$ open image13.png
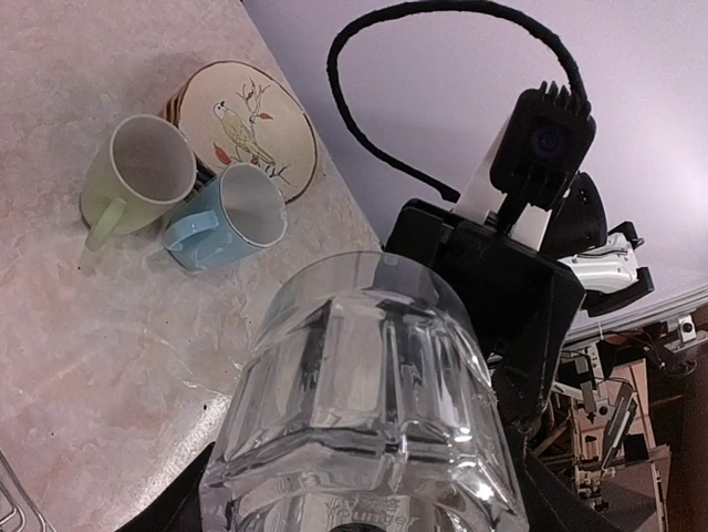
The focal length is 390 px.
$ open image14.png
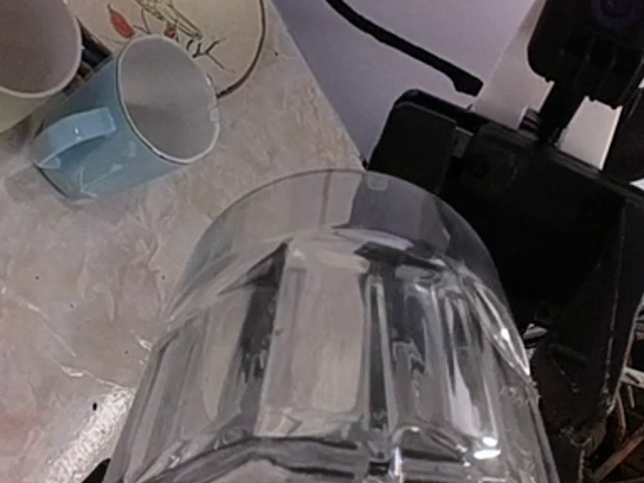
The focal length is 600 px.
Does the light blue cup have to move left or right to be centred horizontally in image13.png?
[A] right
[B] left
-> A
